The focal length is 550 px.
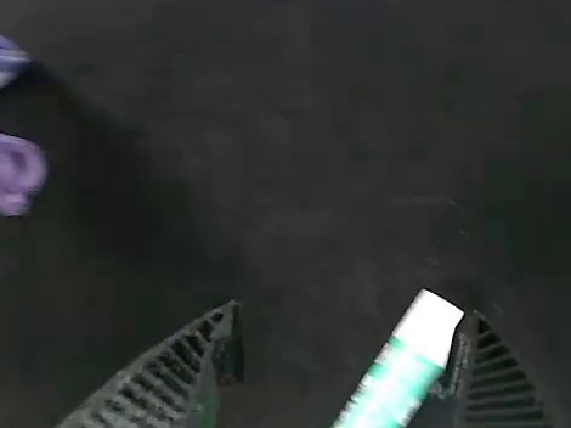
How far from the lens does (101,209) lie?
0.881 feet

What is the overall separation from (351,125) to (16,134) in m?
0.178

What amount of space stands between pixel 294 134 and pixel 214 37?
0.065 metres

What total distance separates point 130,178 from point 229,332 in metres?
0.163

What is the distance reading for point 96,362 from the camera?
0.843ft

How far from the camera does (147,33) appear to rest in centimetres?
27.5

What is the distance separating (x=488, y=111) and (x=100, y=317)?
7.64 inches

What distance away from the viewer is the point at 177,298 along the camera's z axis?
0.249m

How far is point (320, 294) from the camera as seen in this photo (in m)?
0.228

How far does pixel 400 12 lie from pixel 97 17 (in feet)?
0.503

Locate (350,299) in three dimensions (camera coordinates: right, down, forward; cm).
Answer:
(2.6, 3.5, 22.4)

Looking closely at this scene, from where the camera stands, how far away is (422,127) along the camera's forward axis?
0.227 m

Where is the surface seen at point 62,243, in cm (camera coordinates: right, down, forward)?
(-11.0, 1.5, 27.2)

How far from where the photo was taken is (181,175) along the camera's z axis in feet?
0.844

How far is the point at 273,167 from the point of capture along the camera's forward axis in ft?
0.800

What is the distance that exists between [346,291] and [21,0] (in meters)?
0.239

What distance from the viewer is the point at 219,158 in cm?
25.3

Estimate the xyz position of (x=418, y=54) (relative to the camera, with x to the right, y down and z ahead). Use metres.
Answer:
(0.055, -0.066, 0.232)
